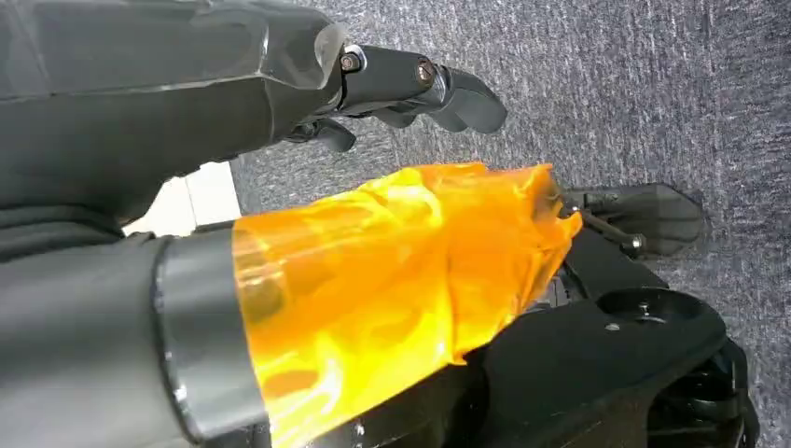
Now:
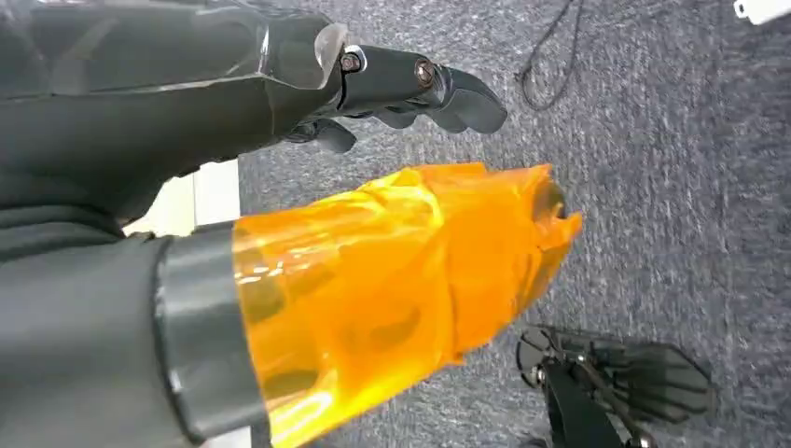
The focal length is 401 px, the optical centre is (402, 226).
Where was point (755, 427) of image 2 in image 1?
[745, 245]
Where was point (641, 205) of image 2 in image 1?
[624, 46]
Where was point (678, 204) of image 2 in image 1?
[662, 36]
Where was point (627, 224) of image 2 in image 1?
[611, 69]
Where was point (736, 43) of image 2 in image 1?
out of view
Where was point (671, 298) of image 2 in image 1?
[659, 135]
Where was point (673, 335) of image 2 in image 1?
[664, 173]
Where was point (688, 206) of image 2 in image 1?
[672, 35]
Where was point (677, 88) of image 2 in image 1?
out of view
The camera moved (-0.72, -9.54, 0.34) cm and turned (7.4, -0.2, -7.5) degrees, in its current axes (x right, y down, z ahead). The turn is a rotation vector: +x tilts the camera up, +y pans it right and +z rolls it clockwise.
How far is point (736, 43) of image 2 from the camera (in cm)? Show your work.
Match in image 1: out of view, so can't triangulate
Estimated depth ≈ 45.8 cm
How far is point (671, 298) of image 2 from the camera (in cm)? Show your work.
Match in image 1: (659, 135)
Lens distortion: small
Corrected for the turn = (659, 135) rotated by (-7.4, 0.2, 7.5) degrees = (663, 222)
Shift in y = 222 − 298 = -76 px
Pixels from centre = 222 − 226 = -4 px
Depth = (focal length × move down − pixels from centre × move ahead) ÷ shift = (401 × (-9.54) − (-4) × 0.34) ÷ (-76) = (-3825.54 − (-1.36)) ÷ (-76) = -3824.18 ÷ (-76) = 50.3 cm
